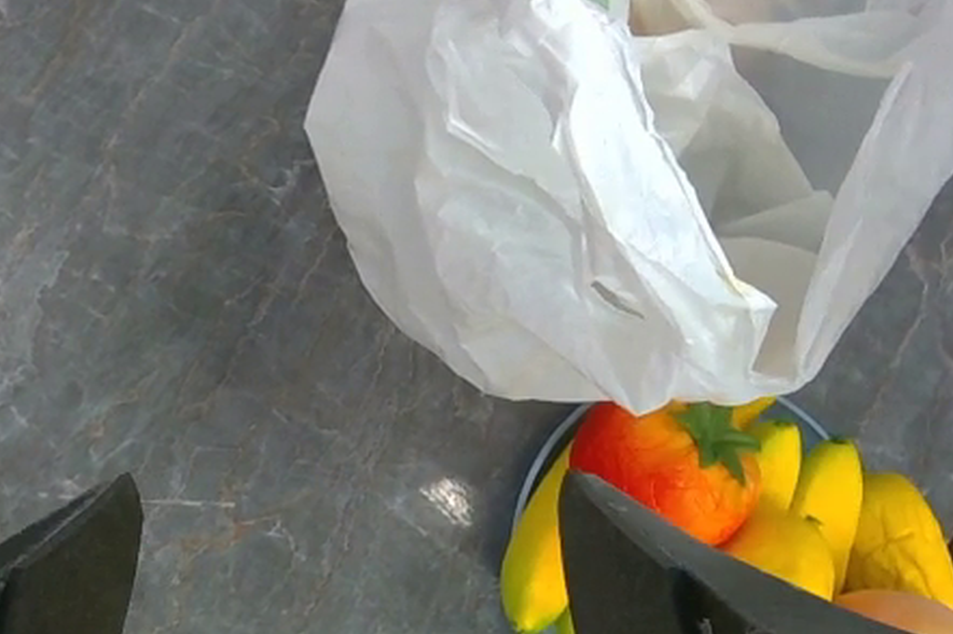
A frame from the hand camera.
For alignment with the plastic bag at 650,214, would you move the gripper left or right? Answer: Right.
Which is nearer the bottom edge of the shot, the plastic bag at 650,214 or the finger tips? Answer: The finger tips.
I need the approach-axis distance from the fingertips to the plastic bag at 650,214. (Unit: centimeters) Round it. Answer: 7 cm.
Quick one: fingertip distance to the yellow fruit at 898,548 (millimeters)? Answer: 347 mm.
